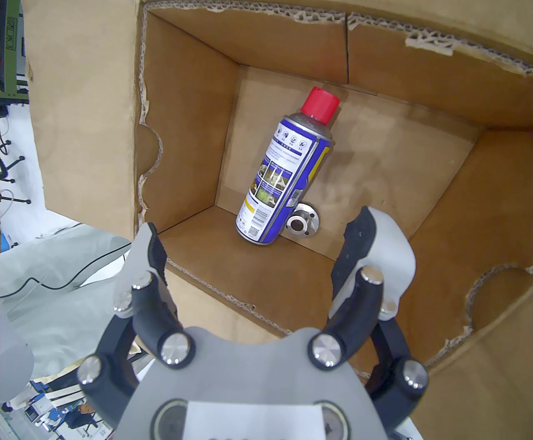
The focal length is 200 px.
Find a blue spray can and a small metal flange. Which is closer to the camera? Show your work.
Blue spray can: pixel (287, 171), depth ≈ 21.7 cm
Small metal flange: pixel (303, 225), depth ≈ 28.2 cm
Depths: 21.7 < 28.2
Closer to the camera: blue spray can
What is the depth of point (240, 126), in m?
0.287
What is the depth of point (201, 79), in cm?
20.9
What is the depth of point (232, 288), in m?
0.214
